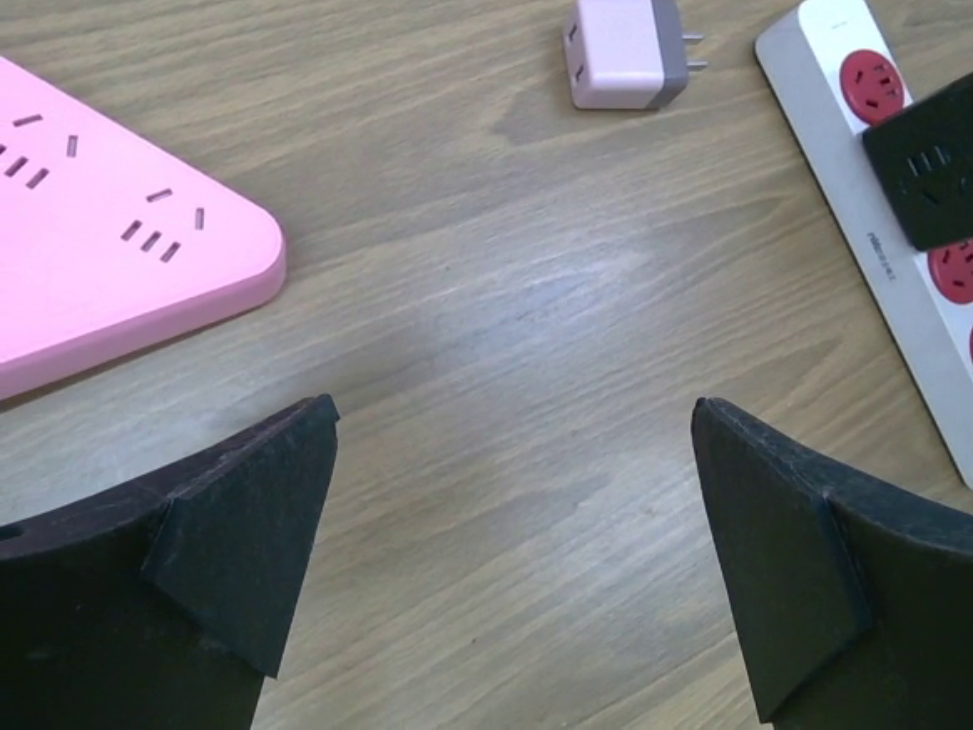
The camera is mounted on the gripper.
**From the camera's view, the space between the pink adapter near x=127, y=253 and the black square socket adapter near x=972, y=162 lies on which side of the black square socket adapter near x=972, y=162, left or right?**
left

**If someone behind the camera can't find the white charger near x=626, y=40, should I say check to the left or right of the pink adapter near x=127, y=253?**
right

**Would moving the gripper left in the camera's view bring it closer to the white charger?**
no

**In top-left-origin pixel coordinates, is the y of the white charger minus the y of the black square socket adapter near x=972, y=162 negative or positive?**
negative

